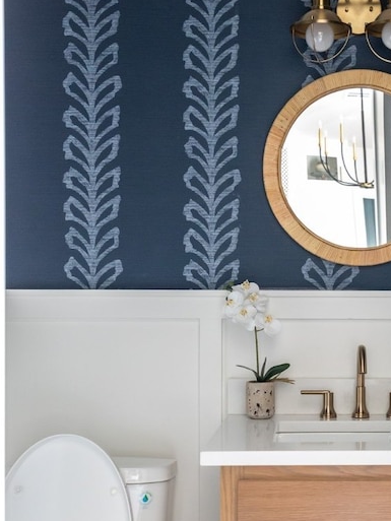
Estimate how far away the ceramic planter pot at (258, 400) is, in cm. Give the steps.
Edges: (259, 381), (259, 420)
True span: about 11.0 cm
Span in the image = 420 - 381 = 39 px
Focal length: about 850 px
Depth = focal length * true span / span in the image = 850 * 11.0 / 39 = 239.7 cm
